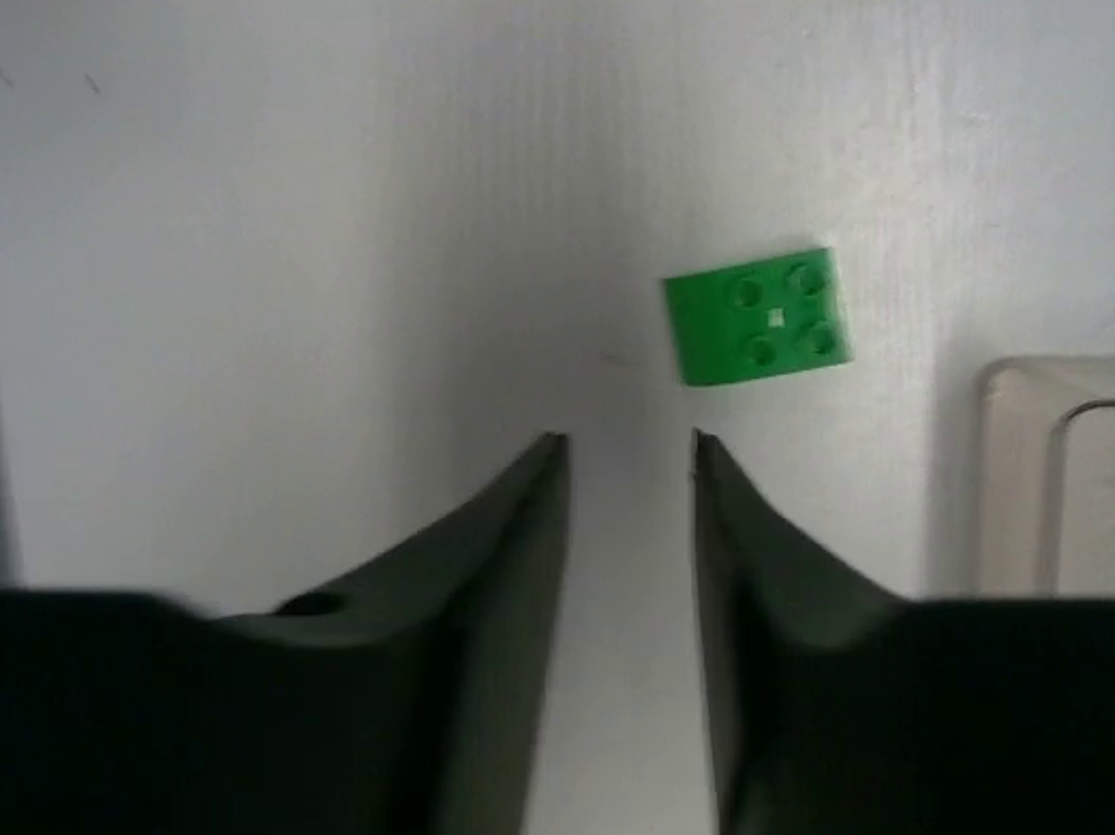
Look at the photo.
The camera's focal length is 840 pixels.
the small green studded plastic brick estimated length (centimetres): 4.5
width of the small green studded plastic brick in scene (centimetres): 3.0
